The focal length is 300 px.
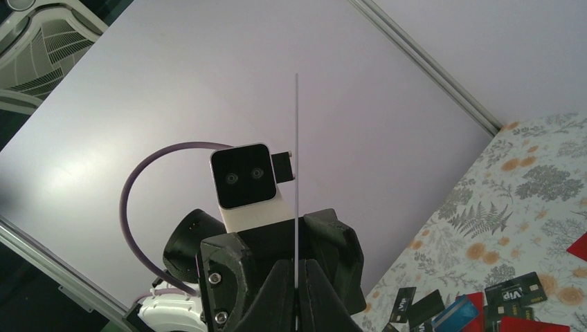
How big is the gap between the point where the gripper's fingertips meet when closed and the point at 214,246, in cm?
8.0

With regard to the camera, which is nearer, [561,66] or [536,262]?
[536,262]

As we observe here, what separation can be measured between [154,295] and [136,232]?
36.7 centimetres

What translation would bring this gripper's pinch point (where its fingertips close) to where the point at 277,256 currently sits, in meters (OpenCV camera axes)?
(-0.013, 0.023, 0.096)

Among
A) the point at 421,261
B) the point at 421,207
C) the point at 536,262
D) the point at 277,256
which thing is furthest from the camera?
the point at 421,207

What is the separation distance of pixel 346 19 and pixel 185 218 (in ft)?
2.374

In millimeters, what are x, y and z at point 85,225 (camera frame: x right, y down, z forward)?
(-522, 141, 733)

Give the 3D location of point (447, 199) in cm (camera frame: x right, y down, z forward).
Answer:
(40.7, 8.2, 78.9)

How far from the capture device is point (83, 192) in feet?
2.393

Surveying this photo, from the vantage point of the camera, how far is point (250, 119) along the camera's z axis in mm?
771

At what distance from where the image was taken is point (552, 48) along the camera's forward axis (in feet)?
1.838

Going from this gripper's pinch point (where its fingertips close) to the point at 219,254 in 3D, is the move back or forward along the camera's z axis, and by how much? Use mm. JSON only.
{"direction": "forward", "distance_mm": 59}

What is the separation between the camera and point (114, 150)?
734mm

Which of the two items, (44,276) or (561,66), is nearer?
(561,66)

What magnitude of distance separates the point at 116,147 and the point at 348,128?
0.595 m

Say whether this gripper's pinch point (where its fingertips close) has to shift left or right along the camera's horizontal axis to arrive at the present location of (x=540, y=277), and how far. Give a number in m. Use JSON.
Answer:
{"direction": "right", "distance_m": 0.380}

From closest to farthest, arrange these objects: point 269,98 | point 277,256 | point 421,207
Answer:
point 277,256 < point 269,98 < point 421,207

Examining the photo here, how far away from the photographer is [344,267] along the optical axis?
5.74 inches

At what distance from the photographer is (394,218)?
0.827 m

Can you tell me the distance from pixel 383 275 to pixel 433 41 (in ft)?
2.093

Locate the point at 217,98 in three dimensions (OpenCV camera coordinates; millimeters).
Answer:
(-199, -179, 758)

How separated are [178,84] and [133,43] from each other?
14.5 centimetres

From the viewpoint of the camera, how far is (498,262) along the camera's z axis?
534 mm

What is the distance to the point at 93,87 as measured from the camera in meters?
0.723

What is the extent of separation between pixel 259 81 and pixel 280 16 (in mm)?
177

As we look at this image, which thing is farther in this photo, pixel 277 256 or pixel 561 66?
pixel 561 66

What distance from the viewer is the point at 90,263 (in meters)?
0.739
